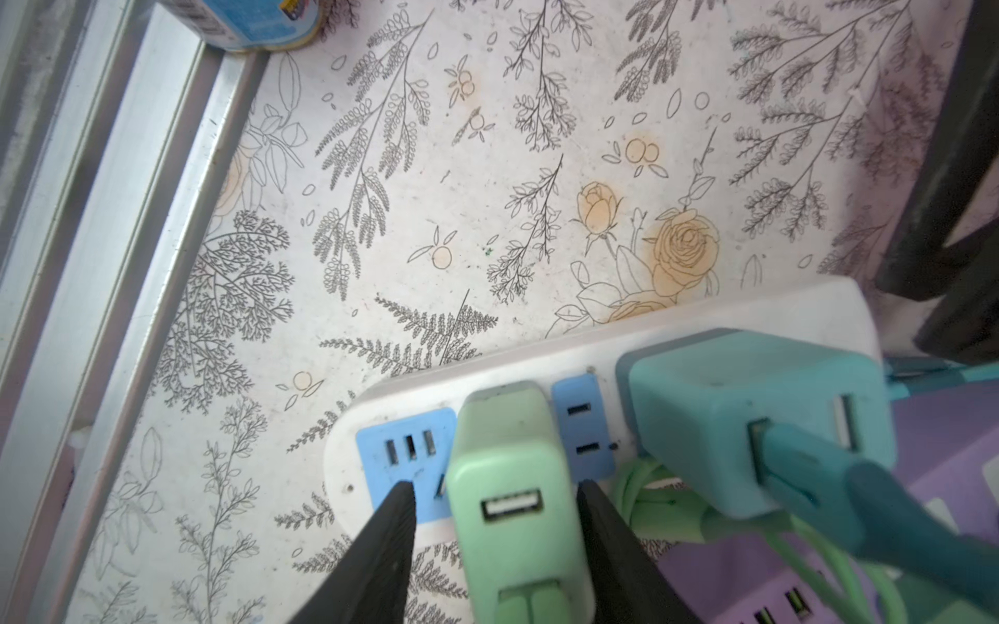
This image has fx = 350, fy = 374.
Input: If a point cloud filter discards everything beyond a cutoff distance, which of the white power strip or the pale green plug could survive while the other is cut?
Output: the pale green plug
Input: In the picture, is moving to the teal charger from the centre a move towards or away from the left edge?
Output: away from
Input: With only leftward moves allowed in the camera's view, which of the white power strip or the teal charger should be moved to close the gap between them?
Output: the teal charger
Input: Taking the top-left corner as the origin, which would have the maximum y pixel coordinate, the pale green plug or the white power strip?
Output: the pale green plug
